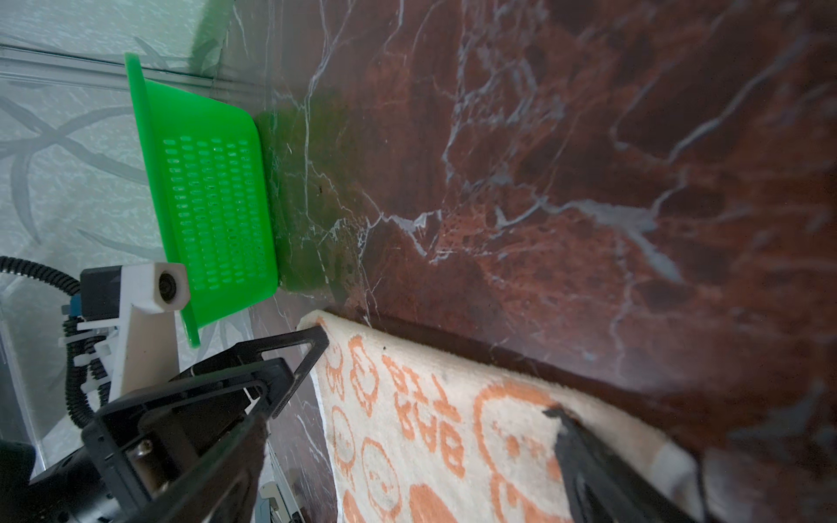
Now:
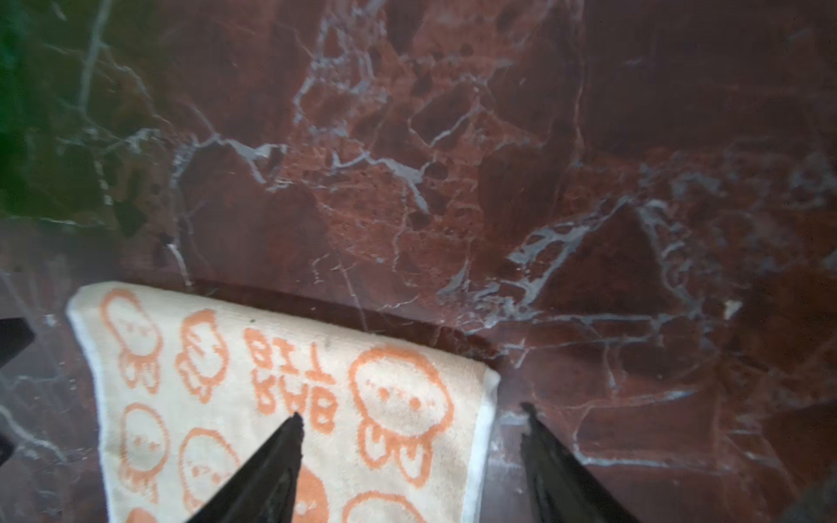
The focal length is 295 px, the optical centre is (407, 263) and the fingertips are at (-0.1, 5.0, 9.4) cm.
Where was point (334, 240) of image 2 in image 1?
[512, 322]
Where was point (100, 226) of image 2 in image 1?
[325, 300]
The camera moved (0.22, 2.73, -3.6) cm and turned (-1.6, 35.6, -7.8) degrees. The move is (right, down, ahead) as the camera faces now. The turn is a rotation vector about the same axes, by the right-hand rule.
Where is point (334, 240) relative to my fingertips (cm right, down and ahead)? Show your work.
Match in image 1: (512, 322)
Lens distortion: small
With the camera's turn undone = (512, 322) rotated by (1.6, -35.6, 7.8) degrees = (314, 313)
Disparity in y = 313 - 240 = 73 px
Pixels from centre = 313 - 263 = 50 px
Depth = (focal length * move down - pixels from centre * move ahead) / disparity = (295 * 2.73 - 50 * (-3.6)) / 73 = (805.35 - (-180)) / 73 = 985.35 / 73 = 13.5 cm
Right of the camera = (x - centre x) * depth / focal length = (334 - 407) * 13.5 / 295 = -3.3 cm
Down from the camera = (y - centre y) * depth / focal length = (240 - 263) * 13.5 / 295 = -1.1 cm
From the fingertips = (right, down, depth) - fingertips = (-3.3, -1.1, 13.5) - (-0.1, 5.0, 9.4) = (-3.2, -6.1, 4.1) cm
Is that point where the fingertips would close? no
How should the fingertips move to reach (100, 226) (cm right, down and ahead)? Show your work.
Match in image 1: (325, 300)
Lens distortion: small
With the camera's turn undone = (325, 300) rotated by (1.6, -35.6, 7.8) degrees = (35, 274)
Disparity in x = 35 - 100 = -65 px
Pixels from centre = 35 - 407 = -372 px
Depth = (focal length * move right - pixels from centre * move ahead) / disparity = (295 * 0.22 - (-372) * (-3.6)) / (-65) = (64.9 - 1339.2) / (-65) = -1274.3 / (-65) = 19.6 cm
Right of the camera: about -20.5 cm
Down from the camera: about -2.3 cm
From the fingertips = (right, down, depth) - fingertips = (-20.5, -2.3, 19.6) - (-0.1, 5.0, 9.4) = (-20.4, -7.3, 10.2) cm
Is that point where the fingertips would close? no
